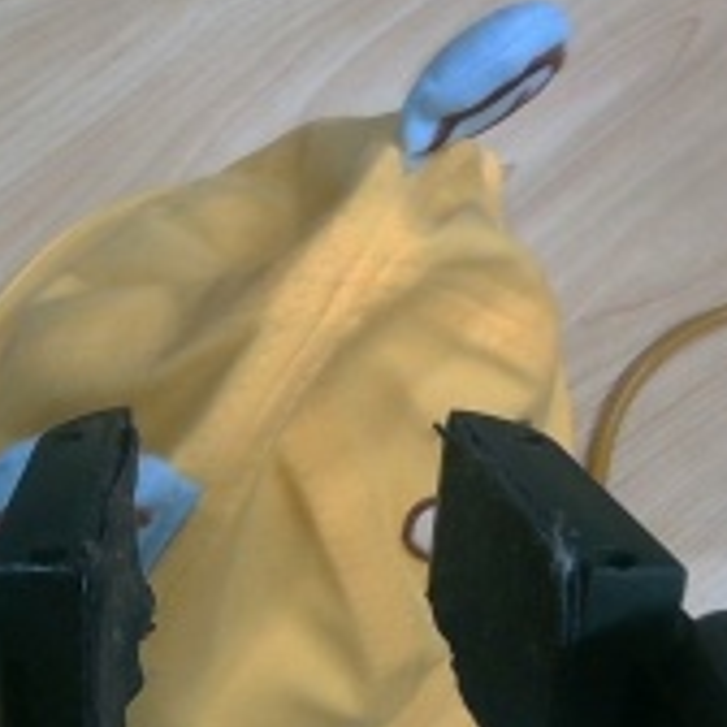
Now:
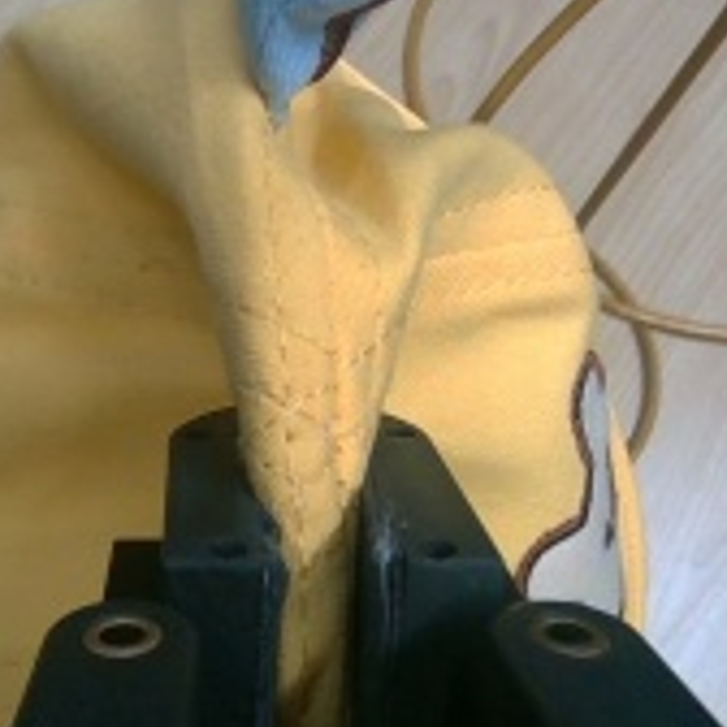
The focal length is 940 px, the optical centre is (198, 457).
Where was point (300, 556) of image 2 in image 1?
moved
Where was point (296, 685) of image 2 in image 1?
moved
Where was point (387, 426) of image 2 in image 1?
moved
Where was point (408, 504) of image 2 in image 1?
on the gripper
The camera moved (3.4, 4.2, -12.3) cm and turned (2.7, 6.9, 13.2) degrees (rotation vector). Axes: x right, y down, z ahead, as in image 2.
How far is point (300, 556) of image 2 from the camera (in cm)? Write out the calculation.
Match in image 1: it moved, so can't triangulate
Estimated depth ≈ 9.0 cm
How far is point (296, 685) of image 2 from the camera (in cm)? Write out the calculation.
Match in image 1: it moved, so can't triangulate
Estimated depth ≈ 9.0 cm
